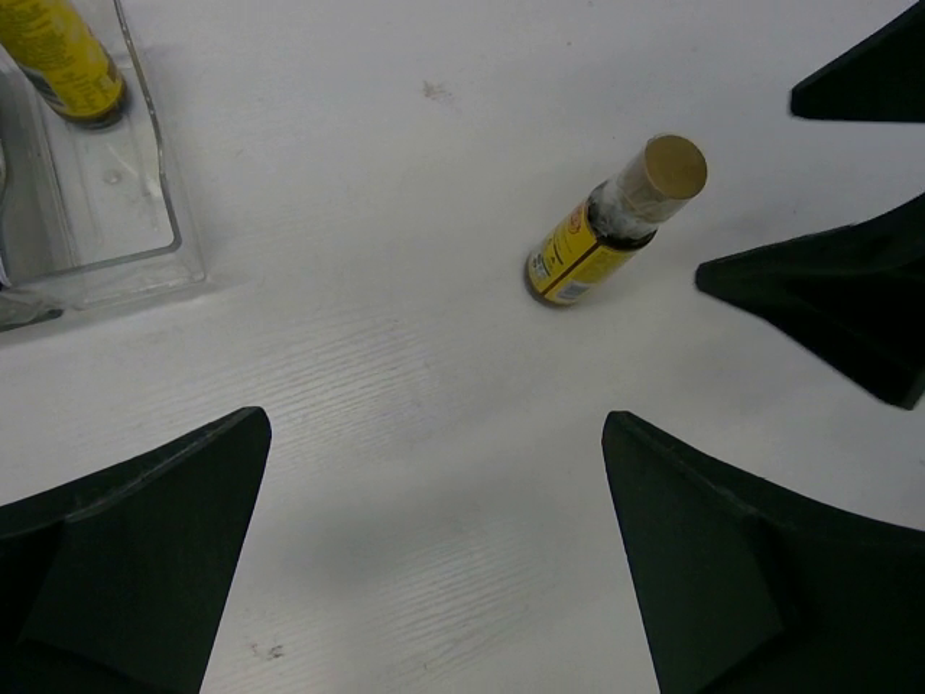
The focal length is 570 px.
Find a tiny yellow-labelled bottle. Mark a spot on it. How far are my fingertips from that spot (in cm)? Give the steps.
Where the fingertips would meet: pixel (435, 420), depth: about 14.9 cm
Tiny yellow-labelled bottle: pixel (625, 210), depth: about 23.9 cm
Forward = object depth - fingertip depth = 23.9 - 14.9 = 9.0 cm
Right of the fingertips: about 7.7 cm
Down from the fingertips: about -7.9 cm
Straight-line distance = sqrt(forward^2 + right^2 + down^2) = sqrt(9.0^2 + 7.7^2 + (-7.9)^2) = 14.2 cm
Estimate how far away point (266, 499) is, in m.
0.317
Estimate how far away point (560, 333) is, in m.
0.360
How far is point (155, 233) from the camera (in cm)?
33.1
